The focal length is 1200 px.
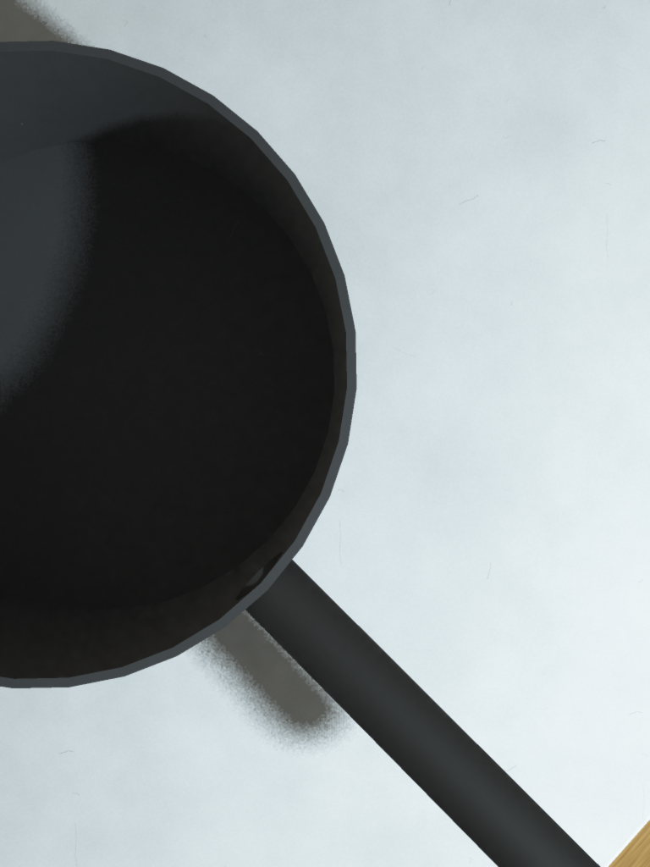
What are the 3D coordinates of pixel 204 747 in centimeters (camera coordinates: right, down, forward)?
(-4.9, 12.7, 48.9)

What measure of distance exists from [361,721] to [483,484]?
5.76 inches

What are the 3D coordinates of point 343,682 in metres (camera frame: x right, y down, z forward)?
(0.006, 0.076, 0.367)

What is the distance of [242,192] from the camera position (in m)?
0.481

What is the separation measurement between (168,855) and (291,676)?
89 millimetres

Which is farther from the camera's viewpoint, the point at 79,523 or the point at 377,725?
the point at 79,523

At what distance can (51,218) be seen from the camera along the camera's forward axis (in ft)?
1.578

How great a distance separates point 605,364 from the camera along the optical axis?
48.6 cm

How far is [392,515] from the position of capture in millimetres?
487

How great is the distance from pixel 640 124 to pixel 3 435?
0.285m

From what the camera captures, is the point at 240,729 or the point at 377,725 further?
the point at 240,729

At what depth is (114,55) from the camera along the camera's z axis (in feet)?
1.212

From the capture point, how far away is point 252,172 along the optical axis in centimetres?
42.4

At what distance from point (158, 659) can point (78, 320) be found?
0.542 ft

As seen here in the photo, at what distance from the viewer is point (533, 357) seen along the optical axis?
0.486 metres

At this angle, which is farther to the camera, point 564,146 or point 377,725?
point 564,146

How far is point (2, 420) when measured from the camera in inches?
18.99

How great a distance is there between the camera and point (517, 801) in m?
0.359

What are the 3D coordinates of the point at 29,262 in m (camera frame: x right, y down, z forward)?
(-0.118, -0.069, 0.481)

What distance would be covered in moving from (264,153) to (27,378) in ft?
0.537

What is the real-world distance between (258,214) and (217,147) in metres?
0.055
